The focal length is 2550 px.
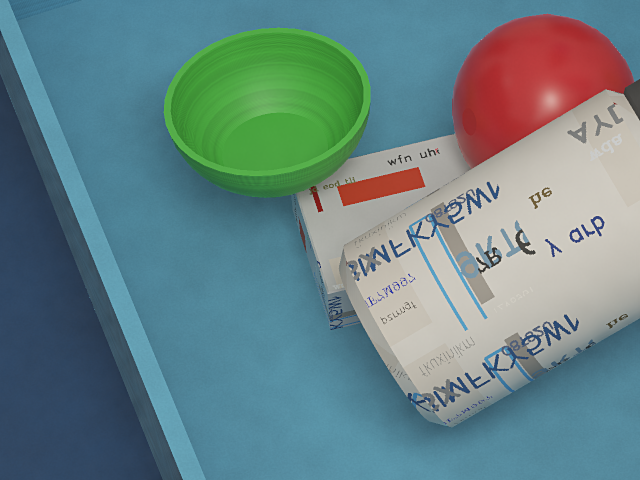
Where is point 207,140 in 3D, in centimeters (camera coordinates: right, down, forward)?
(-4.9, -4.4, 111.7)

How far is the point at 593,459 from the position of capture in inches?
41.51

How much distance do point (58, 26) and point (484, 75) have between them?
0.238m

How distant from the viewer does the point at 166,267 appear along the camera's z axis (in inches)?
44.16

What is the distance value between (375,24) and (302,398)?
20.8 centimetres

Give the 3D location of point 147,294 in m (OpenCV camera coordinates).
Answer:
(-0.075, 0.024, 1.114)

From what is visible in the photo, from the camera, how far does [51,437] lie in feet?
3.536

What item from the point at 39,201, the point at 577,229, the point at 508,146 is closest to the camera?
the point at 577,229

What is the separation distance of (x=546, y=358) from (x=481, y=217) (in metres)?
0.063

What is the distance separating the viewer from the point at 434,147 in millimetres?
1116

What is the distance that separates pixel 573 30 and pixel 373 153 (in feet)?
0.350

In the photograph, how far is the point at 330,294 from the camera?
1.076m

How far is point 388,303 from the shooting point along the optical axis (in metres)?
0.998

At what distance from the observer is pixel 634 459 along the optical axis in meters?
1.053

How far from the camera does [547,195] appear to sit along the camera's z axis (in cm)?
99.0

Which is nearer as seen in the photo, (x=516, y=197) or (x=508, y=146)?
(x=516, y=197)

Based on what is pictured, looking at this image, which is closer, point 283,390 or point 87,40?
point 283,390
